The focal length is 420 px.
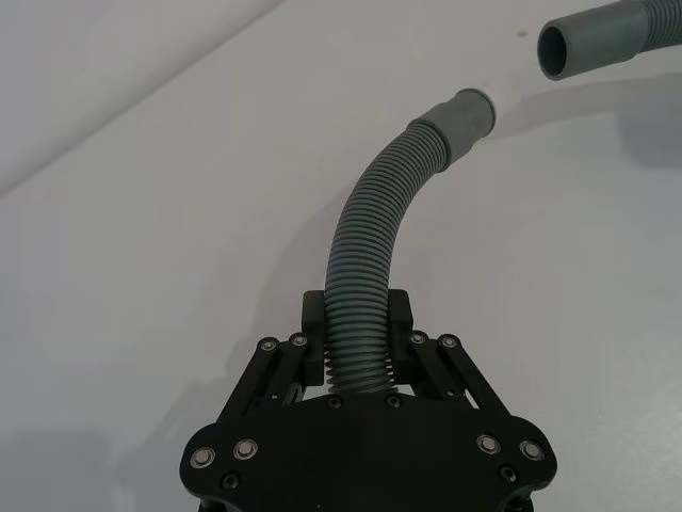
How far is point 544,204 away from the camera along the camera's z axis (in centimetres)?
21.3

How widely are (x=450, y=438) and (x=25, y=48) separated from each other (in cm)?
25.6

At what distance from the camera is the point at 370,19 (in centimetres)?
28.2

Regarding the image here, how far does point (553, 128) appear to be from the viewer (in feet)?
0.77

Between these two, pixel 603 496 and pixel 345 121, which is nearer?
pixel 603 496

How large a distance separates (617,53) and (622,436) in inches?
7.03

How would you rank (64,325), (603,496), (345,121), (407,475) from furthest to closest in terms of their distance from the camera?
1. (345,121)
2. (64,325)
3. (603,496)
4. (407,475)

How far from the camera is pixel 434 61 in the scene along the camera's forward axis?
0.855 feet

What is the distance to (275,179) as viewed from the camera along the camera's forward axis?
8.88 inches

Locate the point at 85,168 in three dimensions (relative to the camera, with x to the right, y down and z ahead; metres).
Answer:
(-0.145, -0.051, 0.238)

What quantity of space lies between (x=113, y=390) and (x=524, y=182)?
0.22 meters

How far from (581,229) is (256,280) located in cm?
16.1

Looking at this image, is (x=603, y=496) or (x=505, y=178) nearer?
(x=603, y=496)

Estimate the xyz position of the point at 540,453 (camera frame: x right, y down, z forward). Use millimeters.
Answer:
(46, 45, 94)

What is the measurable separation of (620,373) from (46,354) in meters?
0.25

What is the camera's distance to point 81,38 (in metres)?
0.22

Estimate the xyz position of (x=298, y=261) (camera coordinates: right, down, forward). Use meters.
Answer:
(-0.020, 0.002, 0.203)

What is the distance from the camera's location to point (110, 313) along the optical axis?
19.3 centimetres

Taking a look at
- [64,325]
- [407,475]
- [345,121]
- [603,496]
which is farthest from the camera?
[345,121]

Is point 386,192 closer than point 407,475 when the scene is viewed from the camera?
No

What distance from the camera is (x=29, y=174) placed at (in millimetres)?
236

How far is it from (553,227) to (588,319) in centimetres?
4.8

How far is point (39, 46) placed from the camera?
210 millimetres
